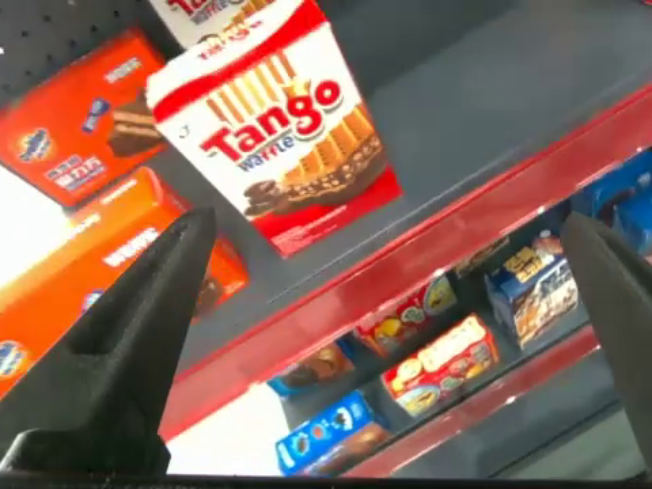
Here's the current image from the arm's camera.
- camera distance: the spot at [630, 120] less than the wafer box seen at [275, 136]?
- No.
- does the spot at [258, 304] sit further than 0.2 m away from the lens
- Yes.
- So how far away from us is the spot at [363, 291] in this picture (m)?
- 0.299 m.
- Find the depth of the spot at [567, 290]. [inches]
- 21.2 in.
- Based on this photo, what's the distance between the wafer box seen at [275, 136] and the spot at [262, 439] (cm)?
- 57.2 cm.
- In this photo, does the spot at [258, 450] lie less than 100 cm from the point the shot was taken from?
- Yes.
